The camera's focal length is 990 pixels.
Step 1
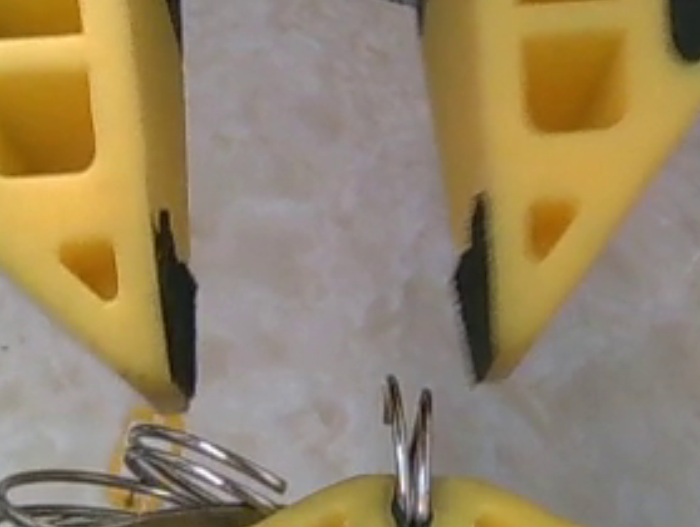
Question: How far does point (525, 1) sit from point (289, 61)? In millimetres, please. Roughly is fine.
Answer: 507

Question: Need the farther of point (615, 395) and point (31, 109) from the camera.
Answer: point (615, 395)

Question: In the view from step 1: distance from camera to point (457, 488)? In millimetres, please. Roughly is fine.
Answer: 90

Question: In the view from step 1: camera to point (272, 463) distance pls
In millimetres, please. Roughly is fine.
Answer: 399

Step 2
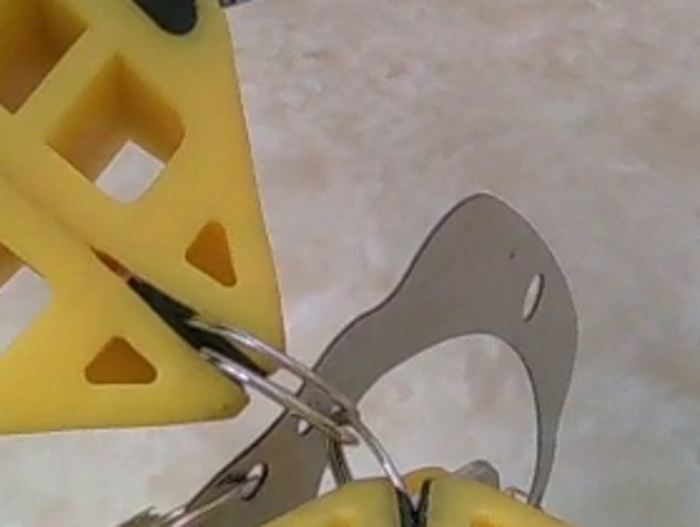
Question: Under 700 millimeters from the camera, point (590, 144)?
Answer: yes

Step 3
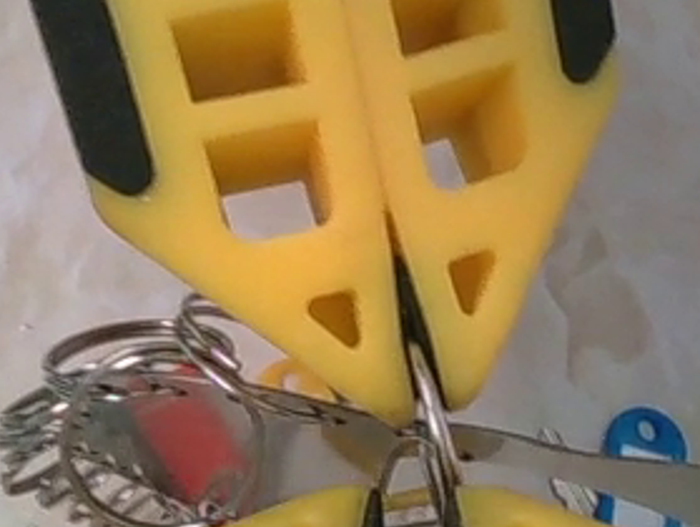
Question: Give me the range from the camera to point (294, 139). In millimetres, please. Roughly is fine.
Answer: 94

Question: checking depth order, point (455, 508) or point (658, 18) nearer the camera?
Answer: point (455, 508)

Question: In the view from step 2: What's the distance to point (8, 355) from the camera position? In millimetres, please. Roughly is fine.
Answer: 89

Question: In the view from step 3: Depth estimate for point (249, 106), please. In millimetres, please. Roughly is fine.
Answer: 89

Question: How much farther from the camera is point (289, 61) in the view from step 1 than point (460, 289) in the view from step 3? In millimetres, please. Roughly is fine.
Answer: 497

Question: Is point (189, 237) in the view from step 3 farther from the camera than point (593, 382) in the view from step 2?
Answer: no

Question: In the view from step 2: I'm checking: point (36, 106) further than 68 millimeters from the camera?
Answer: yes

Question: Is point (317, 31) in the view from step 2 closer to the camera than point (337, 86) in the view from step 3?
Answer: no

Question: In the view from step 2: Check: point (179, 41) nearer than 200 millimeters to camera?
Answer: yes

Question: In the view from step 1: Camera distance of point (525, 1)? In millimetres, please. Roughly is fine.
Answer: 102

